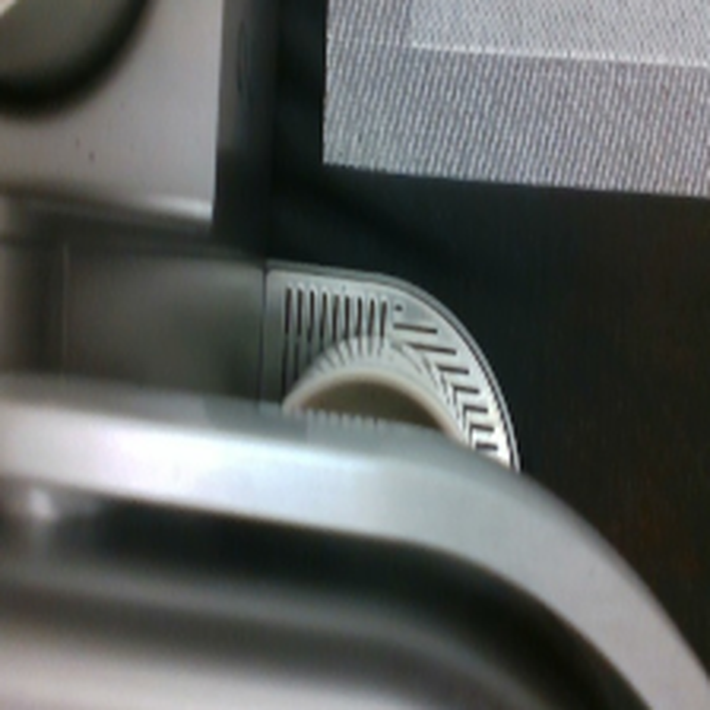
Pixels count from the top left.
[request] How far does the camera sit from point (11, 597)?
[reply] Point (11, 597) is at a depth of 3.7 inches.
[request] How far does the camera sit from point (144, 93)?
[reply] Point (144, 93) is at a depth of 10.0 inches.
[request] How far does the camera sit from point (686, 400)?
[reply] Point (686, 400) is at a depth of 15.2 inches.
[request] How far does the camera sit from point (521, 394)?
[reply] Point (521, 394) is at a depth of 15.3 inches.
